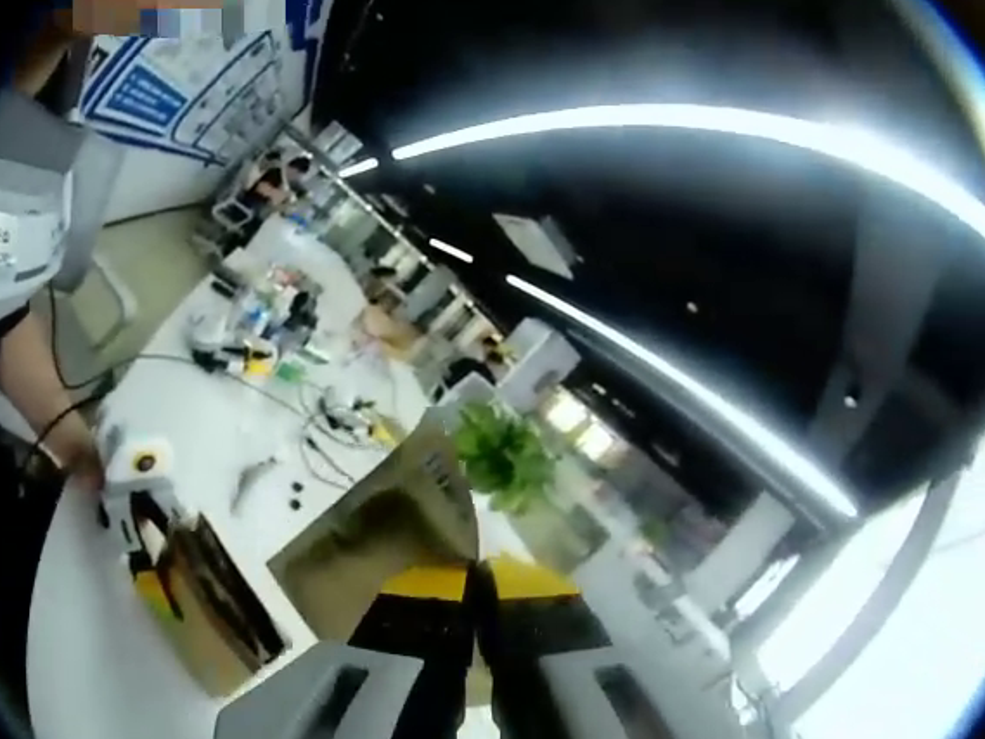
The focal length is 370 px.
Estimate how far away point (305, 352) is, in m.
0.809
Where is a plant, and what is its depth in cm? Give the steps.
Pixel: (501, 449)
Edges: (473, 404), (529, 504)
Apparent size = √((529 − 473)² + (504 − 404)²) = 115 px
Real size ≈ 29.8 cm
Depth = focal length × real size ÷ apparent size = 370 × 29.8 ÷ 115 = 95.9 cm
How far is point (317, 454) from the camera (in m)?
0.715
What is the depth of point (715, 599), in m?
3.834
